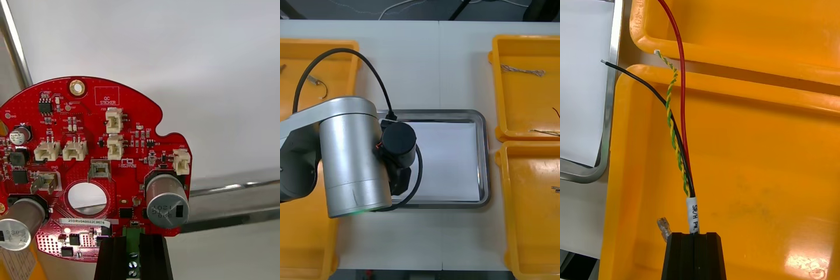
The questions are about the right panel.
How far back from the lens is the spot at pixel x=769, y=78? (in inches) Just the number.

10.0

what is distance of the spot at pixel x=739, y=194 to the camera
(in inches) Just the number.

12.1

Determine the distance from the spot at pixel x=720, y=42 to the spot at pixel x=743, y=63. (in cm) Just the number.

7.5

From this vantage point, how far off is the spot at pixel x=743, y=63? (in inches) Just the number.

8.2

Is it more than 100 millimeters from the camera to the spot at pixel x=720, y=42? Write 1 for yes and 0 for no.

1

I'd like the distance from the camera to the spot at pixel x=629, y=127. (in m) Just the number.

0.236

